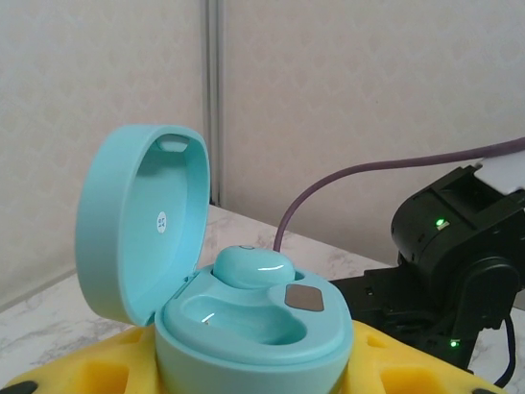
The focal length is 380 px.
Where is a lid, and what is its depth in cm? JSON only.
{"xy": [144, 201], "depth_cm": 8.6}
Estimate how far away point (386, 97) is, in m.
0.67
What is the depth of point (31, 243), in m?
0.61
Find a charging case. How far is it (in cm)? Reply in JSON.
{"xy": [253, 360], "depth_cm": 5.8}
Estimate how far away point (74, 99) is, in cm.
59.2
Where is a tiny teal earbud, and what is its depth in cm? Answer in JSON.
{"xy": [250, 268], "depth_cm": 9.2}
